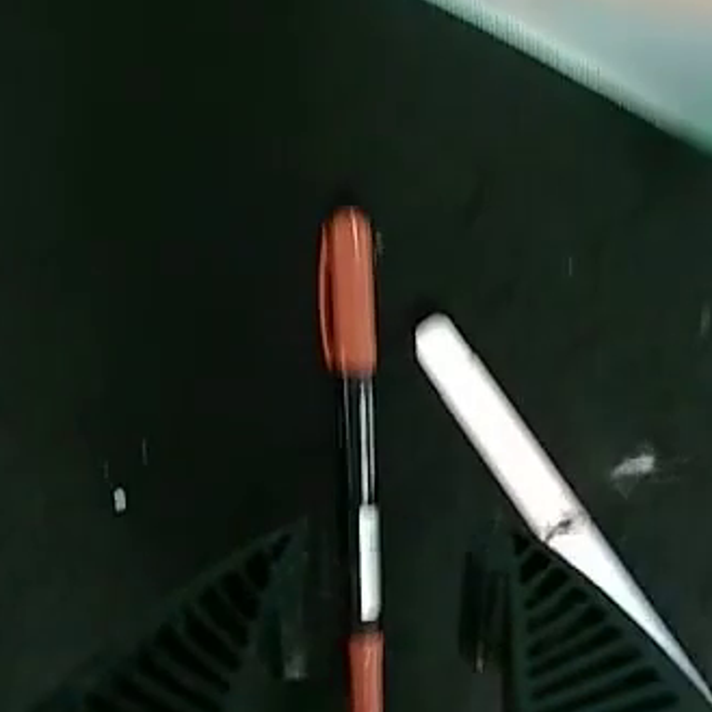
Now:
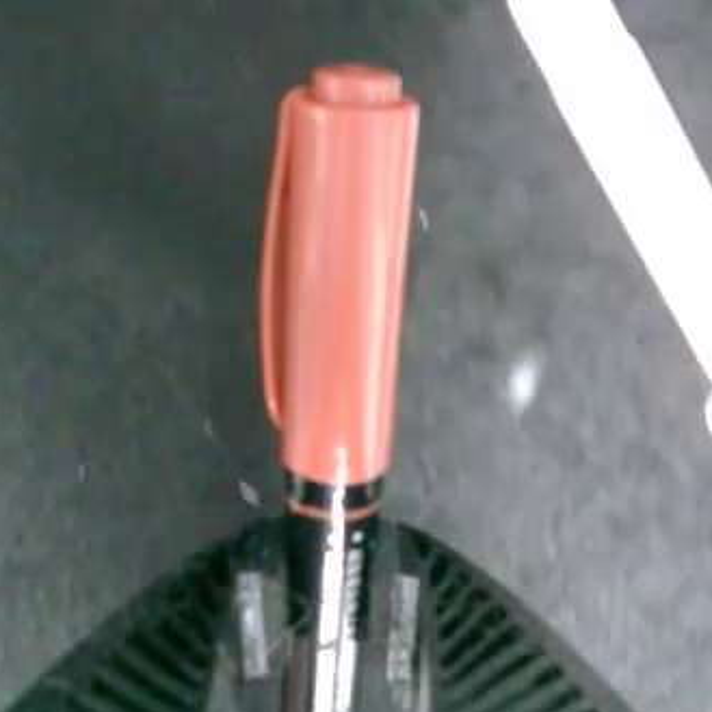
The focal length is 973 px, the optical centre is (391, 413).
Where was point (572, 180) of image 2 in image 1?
[459, 430]
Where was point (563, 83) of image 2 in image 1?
[448, 382]
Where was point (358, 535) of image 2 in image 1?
[346, 598]
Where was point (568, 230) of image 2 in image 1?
[459, 455]
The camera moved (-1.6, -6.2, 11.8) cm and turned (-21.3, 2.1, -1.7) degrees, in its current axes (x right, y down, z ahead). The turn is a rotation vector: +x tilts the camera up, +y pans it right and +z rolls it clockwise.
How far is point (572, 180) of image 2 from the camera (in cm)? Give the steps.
In image 1: (459, 430)
Lens distortion: small
Without the rotation = (459, 430) rotated by (21.3, -2.1, 1.7) degrees = (431, 55)
Shift in x = 431 − 572 = -141 px
Pixels from centre = 431 − 391 = 40 px
Depth = (focal length × move right − pixels from centre × move ahead) / shift = (973 × (-1.6) − 40 × 11.8) / (-141) = (-1556.8 − 472) / (-141) = -2028.8 / (-141) = 14.4 cm
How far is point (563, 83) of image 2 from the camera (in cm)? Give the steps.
In image 1: (448, 382)
Lens distortion: small
Without the rotation = (448, 382) rotated by (21.3, -2.1, 1.7) degrees = (422, -1)
Shift in x = 422 − 563 = -141 px
Pixels from centre = 422 − 391 = 31 px
Depth = (focal length × move right − pixels from centre × move ahead) / shift = (973 × (-1.6) − 31 × 11.8) / (-141) = (-1556.8 − 365.8) / (-141) = -1922.6 / (-141) = 13.6 cm
